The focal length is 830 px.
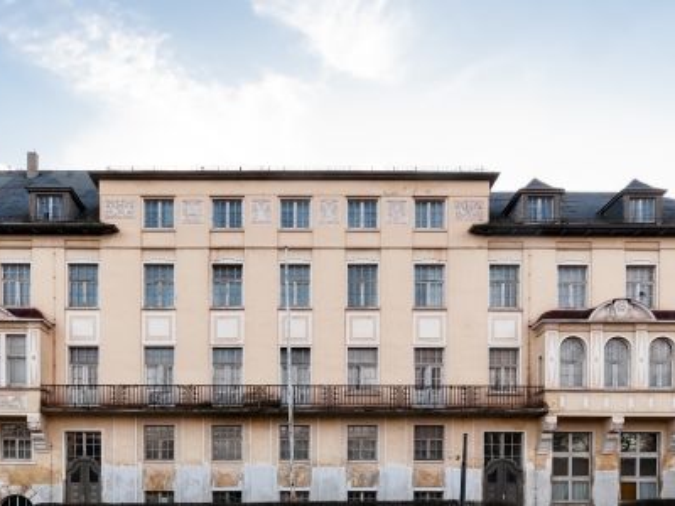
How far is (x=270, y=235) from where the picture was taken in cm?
2739

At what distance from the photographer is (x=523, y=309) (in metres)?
27.7

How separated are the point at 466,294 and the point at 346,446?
6322 mm

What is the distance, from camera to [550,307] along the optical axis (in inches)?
1090

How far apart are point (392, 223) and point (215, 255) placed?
5.96 metres

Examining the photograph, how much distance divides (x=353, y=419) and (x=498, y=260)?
23.2 feet

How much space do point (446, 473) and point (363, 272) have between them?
7008 millimetres

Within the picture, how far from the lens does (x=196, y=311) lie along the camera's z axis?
27050mm

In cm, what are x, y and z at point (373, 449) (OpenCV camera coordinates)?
(115, 642, 2718)

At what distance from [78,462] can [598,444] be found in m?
16.8

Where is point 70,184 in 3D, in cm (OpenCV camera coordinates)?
(-1030, -263, 3136)

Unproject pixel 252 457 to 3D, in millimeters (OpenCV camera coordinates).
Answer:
(-2772, 6603, 26607)

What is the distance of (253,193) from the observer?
89.8 ft

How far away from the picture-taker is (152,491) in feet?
86.9

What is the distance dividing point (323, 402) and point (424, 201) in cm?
742

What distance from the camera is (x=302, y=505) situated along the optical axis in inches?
770

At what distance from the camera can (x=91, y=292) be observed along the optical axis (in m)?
27.0

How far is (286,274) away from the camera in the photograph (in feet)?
89.9
